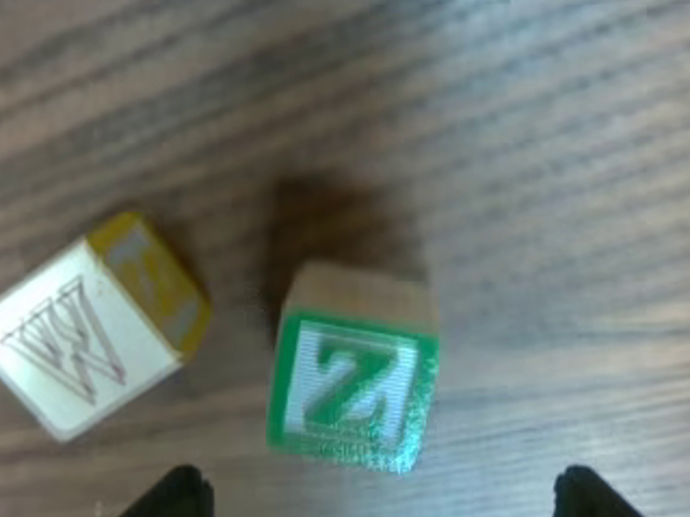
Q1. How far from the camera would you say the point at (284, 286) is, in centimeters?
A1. ~16.0 centimeters

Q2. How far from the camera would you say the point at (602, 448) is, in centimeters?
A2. ~16.8 centimeters

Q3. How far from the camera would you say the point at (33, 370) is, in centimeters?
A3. ~13.5 centimeters

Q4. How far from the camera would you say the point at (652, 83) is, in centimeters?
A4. ~14.4 centimeters

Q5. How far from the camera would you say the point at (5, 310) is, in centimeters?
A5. ~13.2 centimeters

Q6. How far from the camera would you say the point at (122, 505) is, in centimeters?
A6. ~17.8 centimeters

